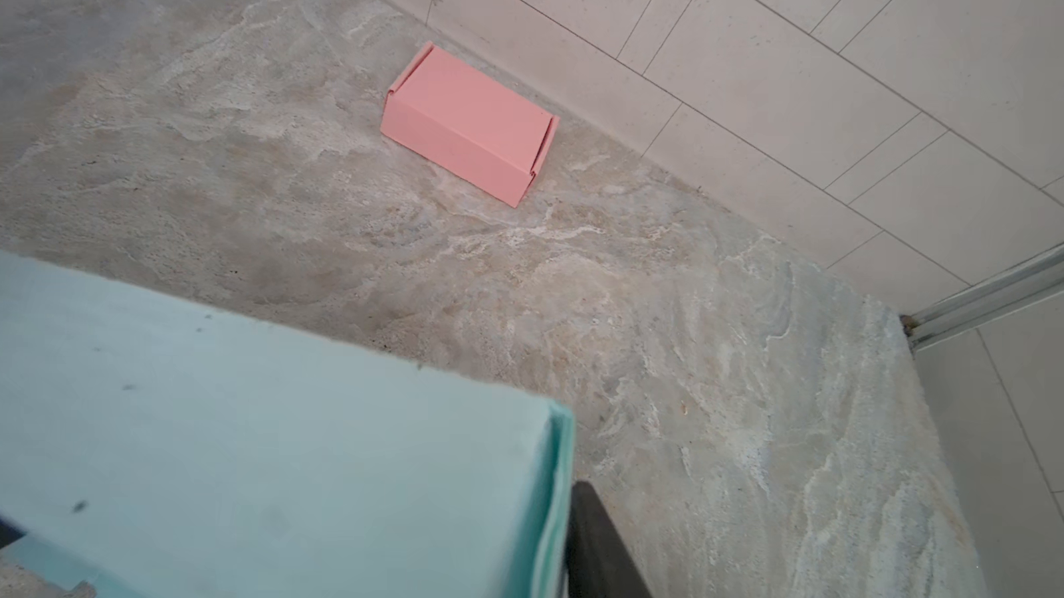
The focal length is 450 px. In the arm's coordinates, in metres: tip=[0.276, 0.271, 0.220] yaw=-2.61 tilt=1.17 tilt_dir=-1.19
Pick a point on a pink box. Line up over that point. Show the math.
Pink box: at (452, 113)
Going straight down, the gripper lands at: (376, 592)
Error right in the picture ~ 0.002 m
Error up in the picture ~ 0.341 m
Picture right, in the arm's axes = (cos(yaw), sin(yaw)) = (cos(-2.61), sin(-2.61)) = (-0.862, -0.507)
Picture up, in the arm's axes = (-sin(yaw), cos(yaw)) = (0.507, -0.862)
Move = error right * picture right + error up * picture up = 0.002 * (-0.862, -0.507) + 0.341 * (0.507, -0.862) = (0.171, -0.295) m
New position = tip + move = (0.276, 0.271) + (0.171, -0.295) = (0.447, -0.024) m
Length of the move = sqrt(0.171**2 + (-0.295)**2) = 0.341 m
Lined up before moving (within 0.02 m)? 0.341 >= 0.02, so no
